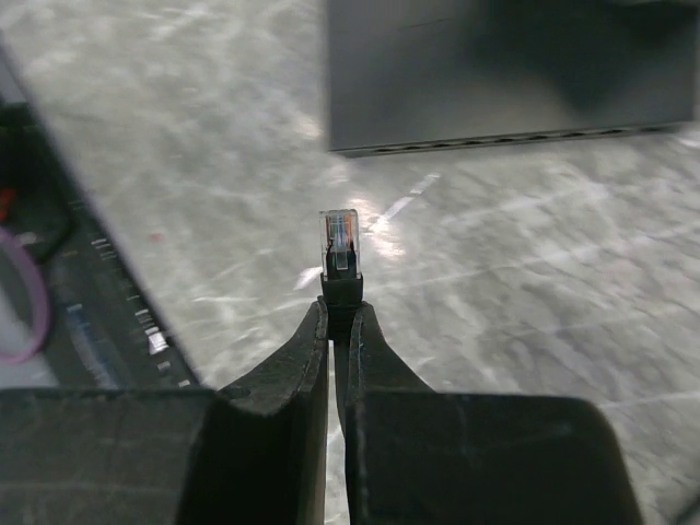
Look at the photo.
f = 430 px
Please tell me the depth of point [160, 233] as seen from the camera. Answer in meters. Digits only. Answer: 0.301
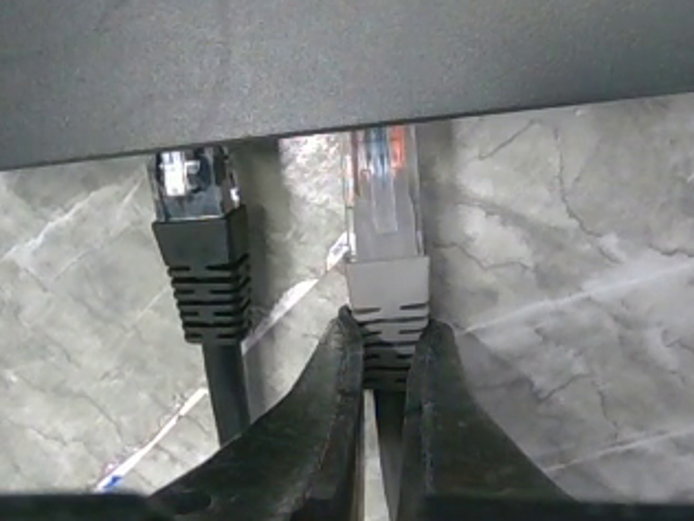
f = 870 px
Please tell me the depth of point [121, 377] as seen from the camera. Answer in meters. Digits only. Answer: 0.169
